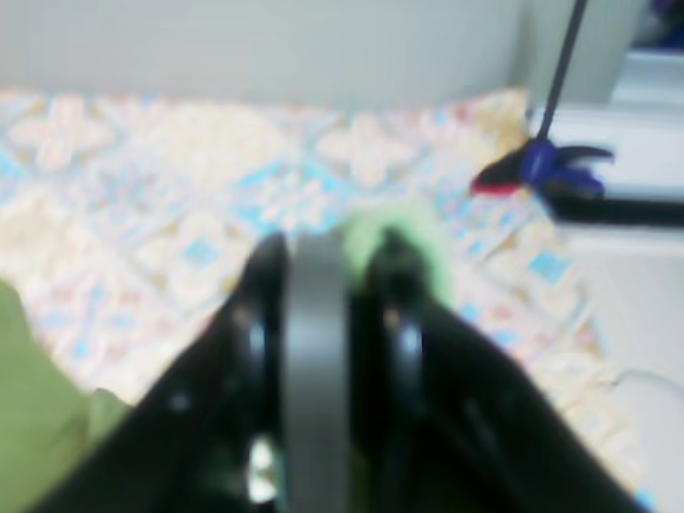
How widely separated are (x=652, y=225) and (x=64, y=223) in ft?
1.38

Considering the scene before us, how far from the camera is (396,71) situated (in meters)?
0.63

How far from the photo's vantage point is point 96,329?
0.46 metres

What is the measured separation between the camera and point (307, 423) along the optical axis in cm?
9.3

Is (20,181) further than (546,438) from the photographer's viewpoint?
Yes

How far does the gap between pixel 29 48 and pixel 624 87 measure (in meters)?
0.49

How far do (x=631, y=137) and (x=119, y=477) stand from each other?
58.4 centimetres

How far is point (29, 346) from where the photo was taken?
440 mm

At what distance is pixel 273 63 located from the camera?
24.34 inches

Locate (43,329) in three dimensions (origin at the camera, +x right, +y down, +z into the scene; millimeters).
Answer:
(-179, 45, 455)

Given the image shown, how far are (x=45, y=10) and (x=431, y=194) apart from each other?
31.7cm

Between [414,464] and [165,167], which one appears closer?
[414,464]

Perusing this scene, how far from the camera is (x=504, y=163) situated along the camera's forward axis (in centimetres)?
58.3

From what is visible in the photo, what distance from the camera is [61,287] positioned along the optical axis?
479mm

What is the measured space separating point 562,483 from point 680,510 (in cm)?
38.5

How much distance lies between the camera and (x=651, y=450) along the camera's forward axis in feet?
1.39

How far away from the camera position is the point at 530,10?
607 millimetres

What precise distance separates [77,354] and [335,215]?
0.20 metres

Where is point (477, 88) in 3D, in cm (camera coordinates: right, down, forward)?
(11.2, -13.7, 64.7)

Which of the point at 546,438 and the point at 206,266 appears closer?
the point at 546,438

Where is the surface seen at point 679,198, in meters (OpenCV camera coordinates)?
(0.261, -0.044, 0.596)
